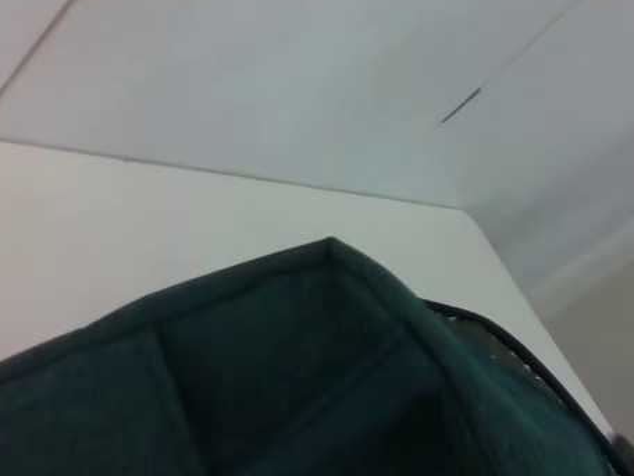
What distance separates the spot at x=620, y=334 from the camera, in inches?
The depth is 60.8in.
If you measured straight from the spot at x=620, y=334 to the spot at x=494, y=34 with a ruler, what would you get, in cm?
It comes to 106.4cm.
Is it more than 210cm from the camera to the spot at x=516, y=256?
no
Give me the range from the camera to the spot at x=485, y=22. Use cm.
Roughly 61.0cm.
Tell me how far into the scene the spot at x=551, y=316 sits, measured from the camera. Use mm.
Approximately 1614mm.
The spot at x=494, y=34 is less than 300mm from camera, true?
no
